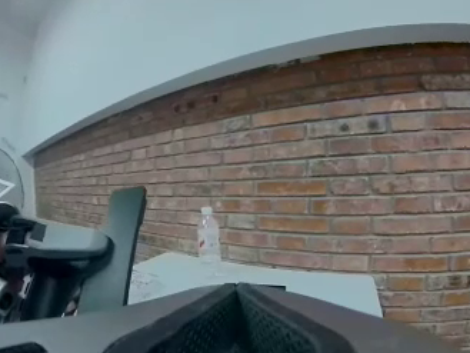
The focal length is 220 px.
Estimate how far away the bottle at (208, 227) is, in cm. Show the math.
Physical size ≈ 17.9 cm
Opposite edges: (208, 207), (208, 265)
Size in pixels = 265 − 207 = 58 px
Depth = focal length × physical size ÷ size in pixels = 220 × 17.9 ÷ 58 = 67.9 cm
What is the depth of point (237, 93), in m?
0.77
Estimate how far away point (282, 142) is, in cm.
69.6
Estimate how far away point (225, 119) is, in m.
0.80
